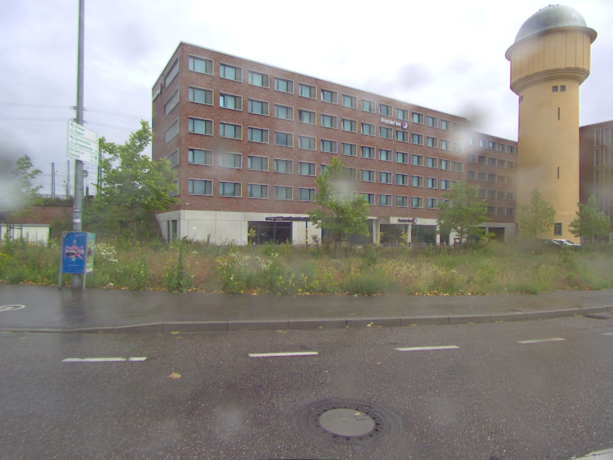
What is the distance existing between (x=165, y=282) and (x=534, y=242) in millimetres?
30324

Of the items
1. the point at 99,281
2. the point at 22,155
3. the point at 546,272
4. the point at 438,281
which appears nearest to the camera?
the point at 99,281

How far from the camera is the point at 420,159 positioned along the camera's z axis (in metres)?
57.0

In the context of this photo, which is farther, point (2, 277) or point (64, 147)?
point (2, 277)

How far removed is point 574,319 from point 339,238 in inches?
580

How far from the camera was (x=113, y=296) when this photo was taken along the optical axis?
8583 mm

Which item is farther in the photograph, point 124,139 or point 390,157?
point 390,157

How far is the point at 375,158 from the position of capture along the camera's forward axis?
52.0 meters

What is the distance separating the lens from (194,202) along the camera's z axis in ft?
126

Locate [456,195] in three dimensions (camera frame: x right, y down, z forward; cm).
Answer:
(954, -210, 2410)

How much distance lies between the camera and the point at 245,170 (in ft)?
136

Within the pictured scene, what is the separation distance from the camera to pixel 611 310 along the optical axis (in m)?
8.32

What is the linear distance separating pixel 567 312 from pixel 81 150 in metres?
11.2

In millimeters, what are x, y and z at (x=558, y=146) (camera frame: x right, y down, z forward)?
(39583, -12534, 59690)

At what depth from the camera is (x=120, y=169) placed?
15536 mm

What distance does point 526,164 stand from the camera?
2443 inches

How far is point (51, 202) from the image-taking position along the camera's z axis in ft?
147

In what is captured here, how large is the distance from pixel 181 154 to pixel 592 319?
3629 cm

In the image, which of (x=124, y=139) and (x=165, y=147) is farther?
(x=165, y=147)

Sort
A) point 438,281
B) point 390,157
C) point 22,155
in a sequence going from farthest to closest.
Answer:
point 390,157, point 22,155, point 438,281

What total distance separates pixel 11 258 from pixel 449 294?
11.2 m

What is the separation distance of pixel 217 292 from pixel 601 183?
7892cm

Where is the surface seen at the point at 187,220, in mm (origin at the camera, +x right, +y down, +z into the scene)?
(-12044, -914, 37928)
